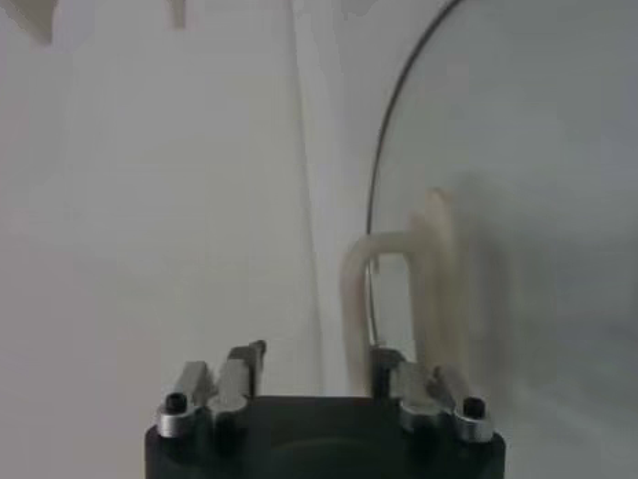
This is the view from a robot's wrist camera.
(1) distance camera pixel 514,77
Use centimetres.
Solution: 18.9 cm
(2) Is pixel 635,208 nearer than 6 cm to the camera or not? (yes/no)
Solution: no
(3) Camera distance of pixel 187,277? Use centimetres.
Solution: 51.0 cm
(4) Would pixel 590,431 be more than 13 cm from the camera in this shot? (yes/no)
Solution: yes
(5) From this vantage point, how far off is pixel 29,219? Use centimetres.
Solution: 46.6 cm
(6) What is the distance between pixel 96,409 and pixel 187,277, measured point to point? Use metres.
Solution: 0.183 m
